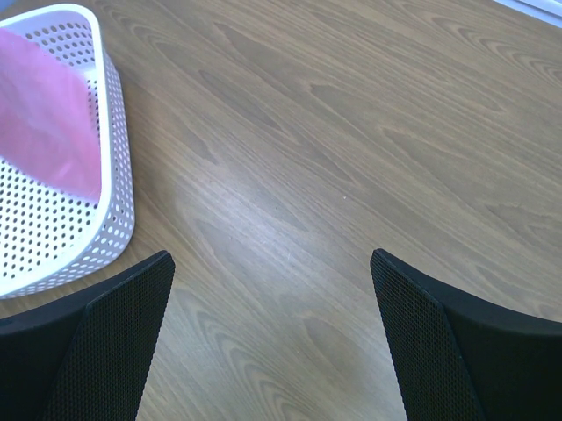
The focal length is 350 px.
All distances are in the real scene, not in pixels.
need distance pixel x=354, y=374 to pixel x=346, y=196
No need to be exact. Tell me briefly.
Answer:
About 171 millimeters apart.
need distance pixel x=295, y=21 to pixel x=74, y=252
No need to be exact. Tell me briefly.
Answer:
About 395 millimeters apart.
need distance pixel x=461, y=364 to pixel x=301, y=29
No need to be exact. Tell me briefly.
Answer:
About 478 millimeters apart.
